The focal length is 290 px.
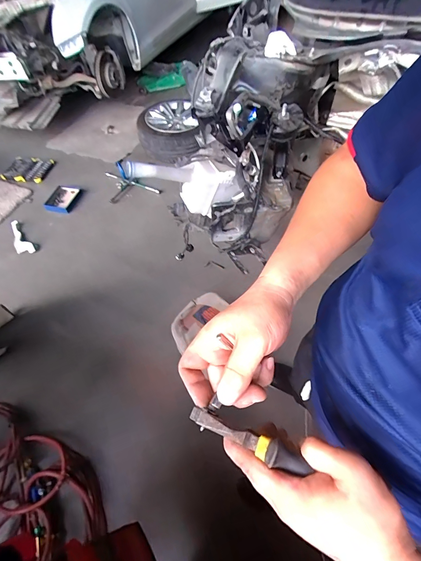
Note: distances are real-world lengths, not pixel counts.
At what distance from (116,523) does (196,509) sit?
0.307m

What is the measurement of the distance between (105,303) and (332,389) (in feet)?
4.518

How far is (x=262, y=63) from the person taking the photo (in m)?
0.859

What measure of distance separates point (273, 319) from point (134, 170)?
25.81 inches

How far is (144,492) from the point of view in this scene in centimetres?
117.4

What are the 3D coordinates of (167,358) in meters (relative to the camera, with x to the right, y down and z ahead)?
(-0.233, 0.418, 1.549)

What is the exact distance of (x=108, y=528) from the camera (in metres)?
1.073

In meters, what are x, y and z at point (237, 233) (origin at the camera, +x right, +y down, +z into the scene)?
(0.098, -0.174, 1.064)

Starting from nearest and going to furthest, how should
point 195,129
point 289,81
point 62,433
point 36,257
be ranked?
point 289,81
point 62,433
point 36,257
point 195,129

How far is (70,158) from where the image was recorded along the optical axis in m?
2.520

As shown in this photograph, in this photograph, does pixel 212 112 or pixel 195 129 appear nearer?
pixel 212 112

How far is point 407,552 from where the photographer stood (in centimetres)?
20.8

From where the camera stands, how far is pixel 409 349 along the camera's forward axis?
22.5 cm

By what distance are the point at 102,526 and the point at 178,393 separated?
573 mm

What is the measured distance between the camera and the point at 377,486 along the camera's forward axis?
0.742 ft

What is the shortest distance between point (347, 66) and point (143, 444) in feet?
5.314

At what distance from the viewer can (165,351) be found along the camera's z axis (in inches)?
61.50

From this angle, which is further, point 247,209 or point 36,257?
point 36,257

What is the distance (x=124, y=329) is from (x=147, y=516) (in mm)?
809

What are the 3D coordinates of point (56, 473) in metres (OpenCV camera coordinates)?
(-0.568, 0.712, 1.063)

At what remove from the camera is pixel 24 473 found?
113.0 cm

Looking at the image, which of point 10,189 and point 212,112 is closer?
point 212,112

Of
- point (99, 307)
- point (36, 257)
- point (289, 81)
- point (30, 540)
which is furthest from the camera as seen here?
point (36, 257)
